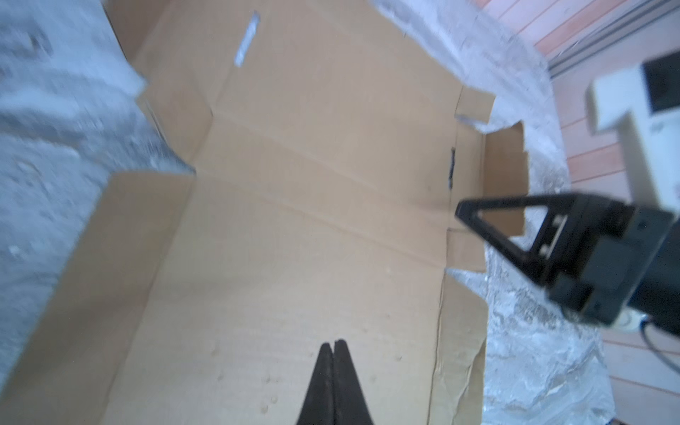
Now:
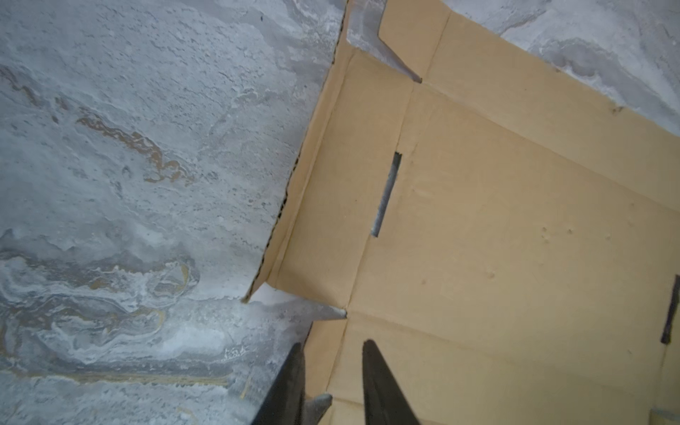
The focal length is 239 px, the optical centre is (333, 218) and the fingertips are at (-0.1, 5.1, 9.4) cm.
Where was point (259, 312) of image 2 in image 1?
[119, 97]
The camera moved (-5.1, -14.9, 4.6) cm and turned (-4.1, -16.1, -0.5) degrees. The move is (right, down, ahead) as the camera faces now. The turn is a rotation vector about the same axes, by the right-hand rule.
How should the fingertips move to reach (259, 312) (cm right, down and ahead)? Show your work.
Same point in image 1: (119, 97)
Lens distortion: small
Corrected for the turn = (119, 97) rotated by (4.1, 16.1, 0.5) degrees = (214, 97)
Disparity in y = 97 - 312 = -215 px
Pixels from centre = 97 - 218 = -121 px
Depth = (focal length * move down - pixels from centre * move ahead) / disparity = (239 * (-14.9) - (-121) * 4.6) / (-215) = (-3561.1 - (-556.6)) / (-215) = -3004.5 / (-215) = 14.0 cm
Right of the camera: about -4.3 cm
Down from the camera: about 5.1 cm
From the fingertips = (right, down, depth) - fingertips = (-4.3, 5.1, 14.0) - (-0.1, 5.1, 9.4) = (-4.2, 0.0, 4.6) cm
Would closing now pinch that exact spot? no
